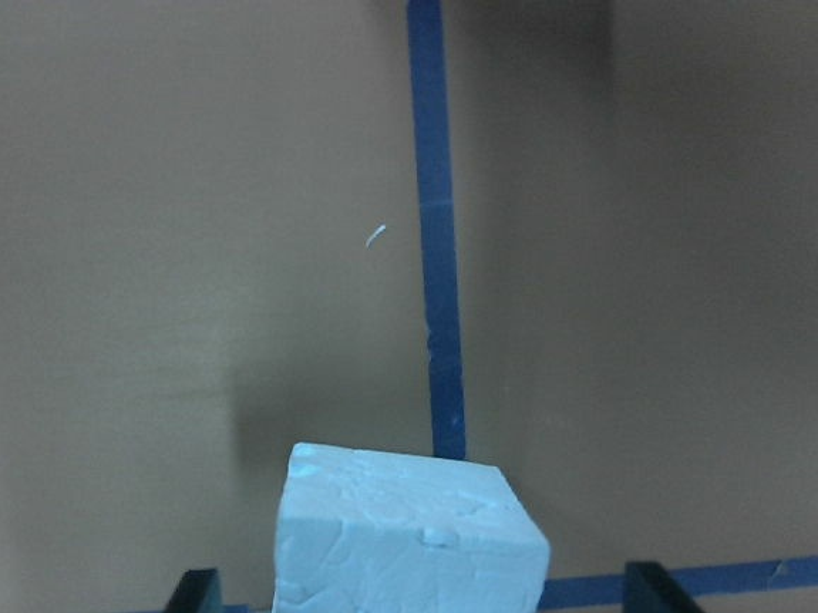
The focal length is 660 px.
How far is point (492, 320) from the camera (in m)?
0.193
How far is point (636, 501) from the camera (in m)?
0.201
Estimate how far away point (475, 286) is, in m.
0.192
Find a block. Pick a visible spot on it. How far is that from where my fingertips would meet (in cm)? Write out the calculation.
Where the fingertips would meet: at (417, 580), depth ≈ 16.0 cm
Block: at (411, 558), depth ≈ 14.1 cm
Forward = object depth - fingertip depth = 14.1 - 16.0 = -1.9 cm
Right of the fingertips ≈ -0.3 cm
Down from the fingertips ≈ -1.2 cm
Straight-line distance = sqrt(forward^2 + right^2 + down^2) = sqrt((-1.9)^2 + (-0.3)^2 + (-1.2)^2) = 2.3 cm
